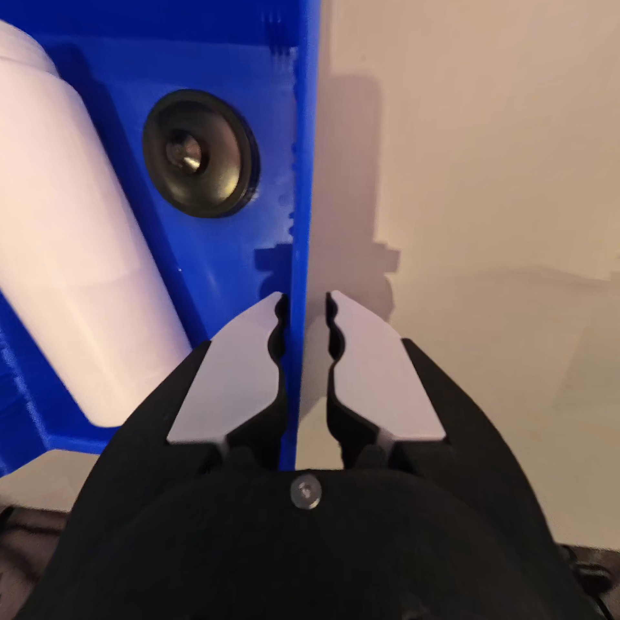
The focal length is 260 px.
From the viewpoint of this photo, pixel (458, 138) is 150 mm away.
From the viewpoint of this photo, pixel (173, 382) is 78 mm away.
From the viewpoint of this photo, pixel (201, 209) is 156 mm away.
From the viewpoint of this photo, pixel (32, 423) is 197 mm away.
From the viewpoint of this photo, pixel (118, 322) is 154 mm away.
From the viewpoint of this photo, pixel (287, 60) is 140 mm away.
